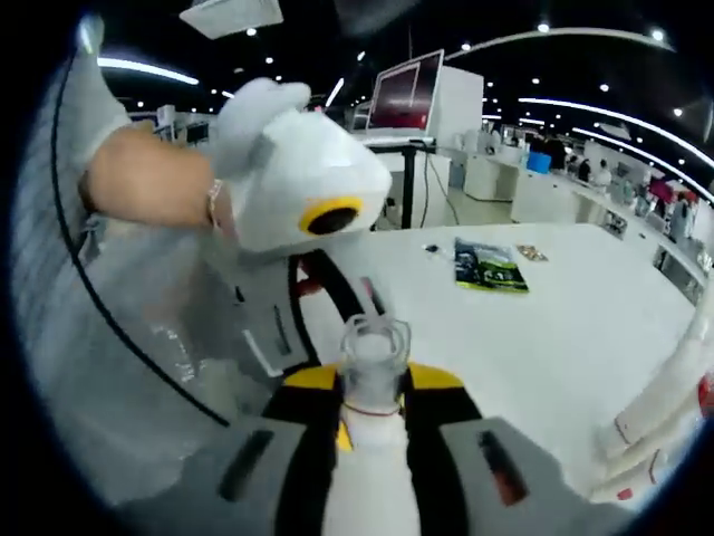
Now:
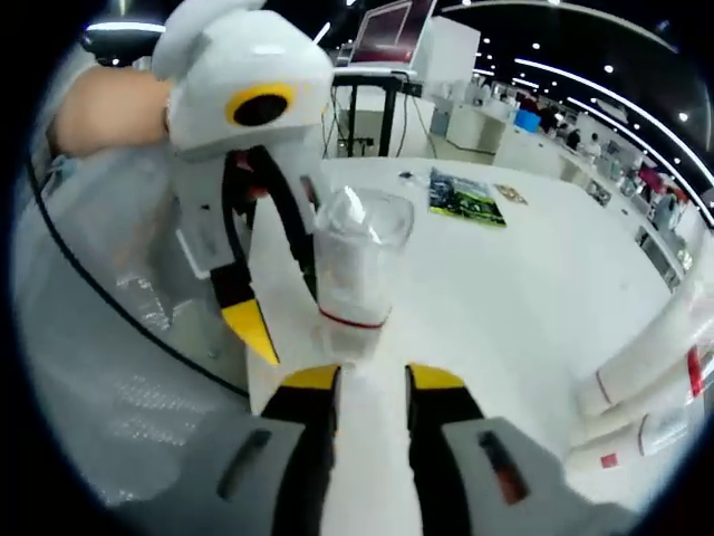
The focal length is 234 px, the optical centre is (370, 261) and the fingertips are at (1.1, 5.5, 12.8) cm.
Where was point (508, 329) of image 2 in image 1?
[533, 393]
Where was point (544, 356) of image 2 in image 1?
[566, 410]
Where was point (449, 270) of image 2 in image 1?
[477, 346]
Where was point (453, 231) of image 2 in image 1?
[479, 306]
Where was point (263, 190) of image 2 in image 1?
[317, 286]
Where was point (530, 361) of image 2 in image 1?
[553, 416]
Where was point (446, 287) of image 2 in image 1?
[476, 363]
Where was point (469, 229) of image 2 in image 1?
[494, 301]
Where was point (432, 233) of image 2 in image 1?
[459, 310]
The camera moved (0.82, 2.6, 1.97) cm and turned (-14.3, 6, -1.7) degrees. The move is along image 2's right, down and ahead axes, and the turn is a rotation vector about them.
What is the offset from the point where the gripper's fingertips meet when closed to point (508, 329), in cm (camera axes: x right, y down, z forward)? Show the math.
In image 1: (533, 393)
Lens distortion: too large to triangulate
Depth by eye ≈ 17.9 cm
Right of the camera ≈ 12.5 cm
Down from the camera ≈ 6.2 cm
Offset = (right, down, depth) − fingertips = (12.5, 6.2, 17.9) − (1.1, 5.5, 12.8) = (11.4, 0.7, 5.1) cm
If I closed now, would that point be between the fingertips? no
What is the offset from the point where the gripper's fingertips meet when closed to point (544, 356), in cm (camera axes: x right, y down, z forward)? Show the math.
In image 1: (566, 410)
Lens distortion: too large to triangulate
Depth by eye ≈ 15.8 cm
Right of the camera ≈ 16.1 cm
Down from the camera ≈ 8.8 cm
Offset = (right, down, depth) − fingertips = (16.1, 8.8, 15.8) − (1.1, 5.5, 12.8) = (15.0, 3.3, 3.0) cm
If I closed now, would that point be between the fingertips? no
